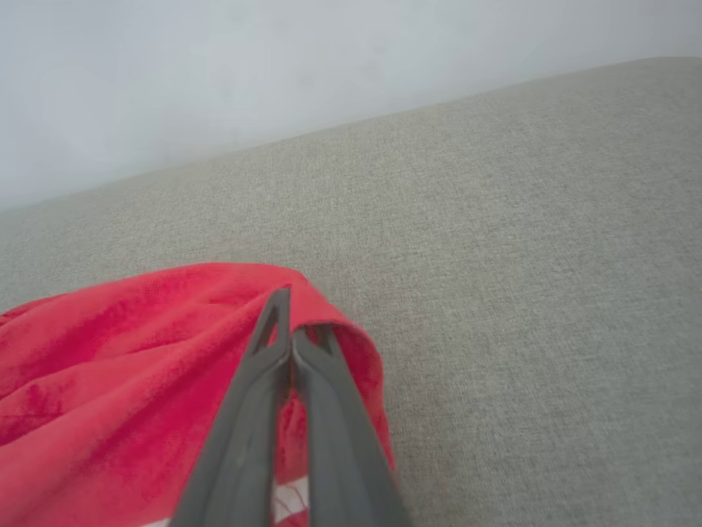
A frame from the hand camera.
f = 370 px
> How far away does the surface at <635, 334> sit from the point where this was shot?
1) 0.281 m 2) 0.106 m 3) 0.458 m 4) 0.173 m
4) 0.173 m
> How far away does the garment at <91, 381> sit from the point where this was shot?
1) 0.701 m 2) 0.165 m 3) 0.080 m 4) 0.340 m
2) 0.165 m
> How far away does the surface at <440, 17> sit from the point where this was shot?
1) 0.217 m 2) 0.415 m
2) 0.415 m
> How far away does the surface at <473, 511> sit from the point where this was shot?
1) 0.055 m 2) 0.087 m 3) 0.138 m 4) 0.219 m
3) 0.138 m
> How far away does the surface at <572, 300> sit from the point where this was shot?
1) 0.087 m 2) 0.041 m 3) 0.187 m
3) 0.187 m
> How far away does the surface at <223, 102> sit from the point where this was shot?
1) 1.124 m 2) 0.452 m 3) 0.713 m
2) 0.452 m
